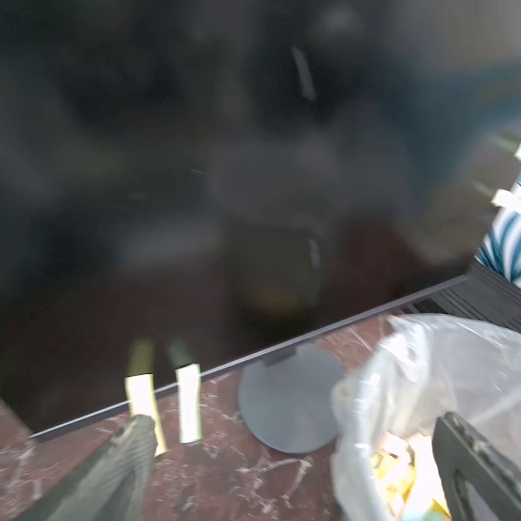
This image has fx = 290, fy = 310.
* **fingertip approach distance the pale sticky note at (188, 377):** 16.9 cm
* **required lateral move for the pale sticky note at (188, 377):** Left
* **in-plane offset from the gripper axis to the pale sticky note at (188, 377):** 11.5 cm to the left, then 16.4 cm down
